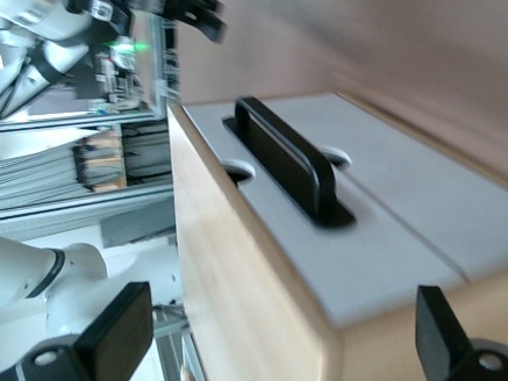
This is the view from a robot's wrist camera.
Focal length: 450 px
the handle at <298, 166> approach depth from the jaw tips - 14 centimetres
